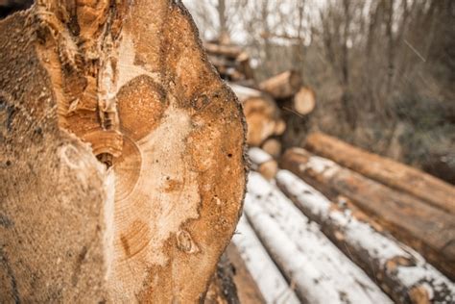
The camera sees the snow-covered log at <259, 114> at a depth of 2636 mm.
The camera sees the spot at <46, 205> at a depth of 944 mm.
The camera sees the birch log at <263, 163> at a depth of 2553 mm.
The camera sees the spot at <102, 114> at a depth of 966 mm.
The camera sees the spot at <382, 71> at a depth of 3664 mm.
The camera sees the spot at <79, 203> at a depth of 916 mm.
